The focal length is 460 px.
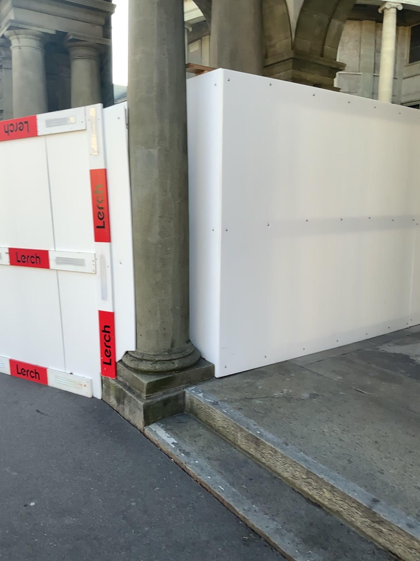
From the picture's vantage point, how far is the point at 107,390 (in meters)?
3.46

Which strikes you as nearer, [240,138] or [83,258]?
[240,138]

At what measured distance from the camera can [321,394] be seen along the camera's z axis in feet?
10.1

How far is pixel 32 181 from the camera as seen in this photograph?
3.64 m

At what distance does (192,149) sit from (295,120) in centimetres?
79

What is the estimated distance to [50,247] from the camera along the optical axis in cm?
367

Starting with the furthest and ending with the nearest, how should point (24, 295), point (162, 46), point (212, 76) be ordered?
point (24, 295) → point (212, 76) → point (162, 46)

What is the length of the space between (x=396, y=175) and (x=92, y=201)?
277 centimetres

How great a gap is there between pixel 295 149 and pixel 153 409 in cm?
212

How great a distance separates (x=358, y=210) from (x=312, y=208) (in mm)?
600

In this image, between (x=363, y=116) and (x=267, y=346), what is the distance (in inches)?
82.3

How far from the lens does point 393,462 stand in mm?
2301

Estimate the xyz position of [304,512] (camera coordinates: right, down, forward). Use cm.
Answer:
(45, 112, 218)

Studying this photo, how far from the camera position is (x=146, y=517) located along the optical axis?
2.22 m

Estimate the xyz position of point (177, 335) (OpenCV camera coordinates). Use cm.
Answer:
(-23, 43, 328)

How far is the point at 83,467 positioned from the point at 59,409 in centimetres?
81

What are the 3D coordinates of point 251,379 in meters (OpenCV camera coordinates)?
(0.30, 0.75, 3.34)

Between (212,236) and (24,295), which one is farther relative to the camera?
(24,295)

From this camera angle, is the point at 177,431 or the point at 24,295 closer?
the point at 177,431

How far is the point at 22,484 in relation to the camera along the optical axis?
98.7 inches

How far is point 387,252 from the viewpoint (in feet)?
14.3

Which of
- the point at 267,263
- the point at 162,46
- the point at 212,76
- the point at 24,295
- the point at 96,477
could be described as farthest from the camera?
the point at 24,295

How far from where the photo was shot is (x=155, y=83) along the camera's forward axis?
291cm
